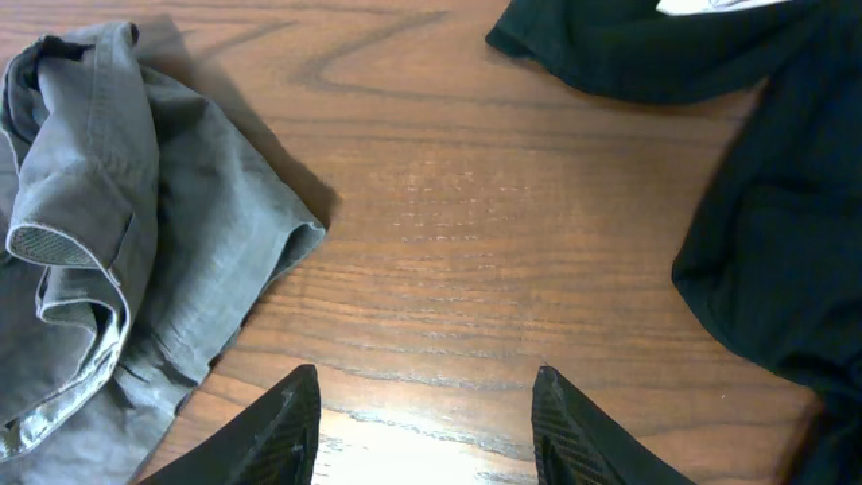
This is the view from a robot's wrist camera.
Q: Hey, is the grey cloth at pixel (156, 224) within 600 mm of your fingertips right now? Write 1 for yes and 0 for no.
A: 1
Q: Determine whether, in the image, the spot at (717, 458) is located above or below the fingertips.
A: below
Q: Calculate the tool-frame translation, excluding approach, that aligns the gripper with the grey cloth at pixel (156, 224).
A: left: 182 mm, down: 40 mm
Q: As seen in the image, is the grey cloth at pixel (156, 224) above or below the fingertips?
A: above
